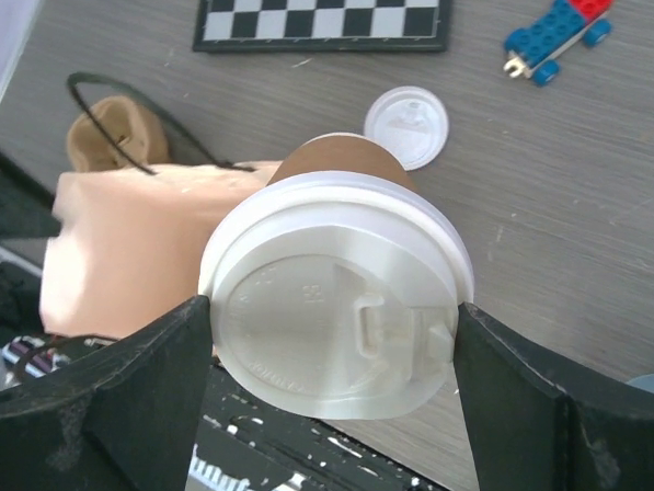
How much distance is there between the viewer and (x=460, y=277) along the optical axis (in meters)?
0.134

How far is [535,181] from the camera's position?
49.5cm

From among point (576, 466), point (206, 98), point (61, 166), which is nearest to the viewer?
point (576, 466)

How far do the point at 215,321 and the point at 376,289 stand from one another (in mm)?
50

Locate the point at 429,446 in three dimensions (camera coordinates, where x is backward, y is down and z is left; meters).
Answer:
(-0.494, 0.213, -0.109)

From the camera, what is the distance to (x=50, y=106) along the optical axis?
0.683 m

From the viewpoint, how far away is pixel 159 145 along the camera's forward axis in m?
0.560

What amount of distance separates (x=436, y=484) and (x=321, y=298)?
1.450 feet

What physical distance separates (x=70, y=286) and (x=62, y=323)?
0.026 m

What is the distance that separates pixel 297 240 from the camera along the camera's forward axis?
4.97 inches

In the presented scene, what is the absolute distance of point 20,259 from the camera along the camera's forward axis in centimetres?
66.8

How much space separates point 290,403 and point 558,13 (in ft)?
1.576

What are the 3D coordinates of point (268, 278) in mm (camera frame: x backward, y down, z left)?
(-133, 9, 16)

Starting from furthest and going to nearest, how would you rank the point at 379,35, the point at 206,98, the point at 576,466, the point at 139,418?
the point at 206,98 → the point at 379,35 → the point at 139,418 → the point at 576,466

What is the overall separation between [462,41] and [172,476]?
21.41 inches

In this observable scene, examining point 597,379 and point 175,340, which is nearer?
point 597,379

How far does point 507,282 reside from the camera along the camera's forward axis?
0.491 metres

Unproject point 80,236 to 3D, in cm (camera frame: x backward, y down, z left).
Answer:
(-31.3, -0.6, 16.0)

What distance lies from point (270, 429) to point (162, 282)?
29.3 cm

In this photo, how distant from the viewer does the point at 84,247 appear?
0.313 metres

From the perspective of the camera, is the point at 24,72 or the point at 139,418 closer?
the point at 139,418

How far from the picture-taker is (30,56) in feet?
2.311

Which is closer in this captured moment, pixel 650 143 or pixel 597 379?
pixel 597 379
